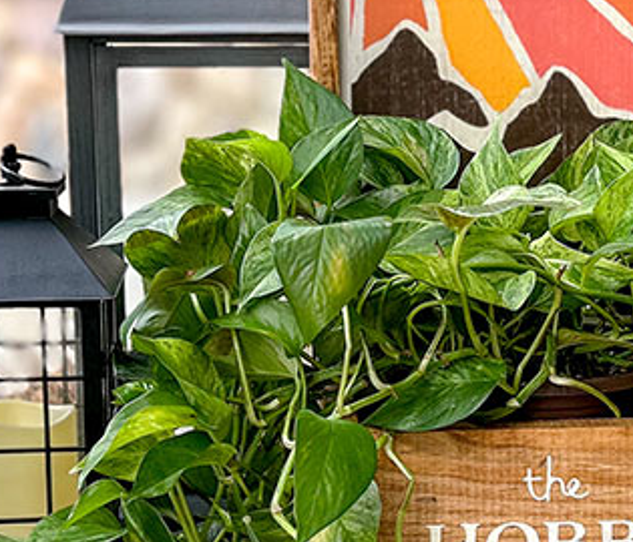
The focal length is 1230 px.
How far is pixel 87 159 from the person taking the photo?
0.99 meters

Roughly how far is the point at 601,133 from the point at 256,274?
300 mm

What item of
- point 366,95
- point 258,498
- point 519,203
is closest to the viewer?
point 519,203

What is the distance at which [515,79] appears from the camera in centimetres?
104

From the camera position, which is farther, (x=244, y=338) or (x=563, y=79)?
(x=563, y=79)

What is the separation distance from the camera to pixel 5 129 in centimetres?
402

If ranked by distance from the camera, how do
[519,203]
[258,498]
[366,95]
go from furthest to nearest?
[366,95] > [258,498] > [519,203]

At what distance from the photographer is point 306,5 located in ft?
3.37

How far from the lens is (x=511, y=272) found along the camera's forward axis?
768mm

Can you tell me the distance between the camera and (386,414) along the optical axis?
2.54 feet

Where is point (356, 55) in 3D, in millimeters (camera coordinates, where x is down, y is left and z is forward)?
(-181, -34, 1026)

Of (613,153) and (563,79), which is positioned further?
(563,79)

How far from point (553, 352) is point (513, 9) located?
0.37 m

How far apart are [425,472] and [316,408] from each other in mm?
86

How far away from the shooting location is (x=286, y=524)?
2.46ft

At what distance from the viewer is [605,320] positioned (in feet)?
2.87

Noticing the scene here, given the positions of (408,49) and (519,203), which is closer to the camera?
(519,203)

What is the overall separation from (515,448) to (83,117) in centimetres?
44

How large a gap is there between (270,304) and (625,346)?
24 cm

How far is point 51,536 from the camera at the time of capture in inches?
31.0

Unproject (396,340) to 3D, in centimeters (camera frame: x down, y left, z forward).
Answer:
(5, -5, 82)

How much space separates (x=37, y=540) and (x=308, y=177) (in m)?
0.28

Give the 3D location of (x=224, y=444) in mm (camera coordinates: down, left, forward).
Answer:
(107, 56, 780)
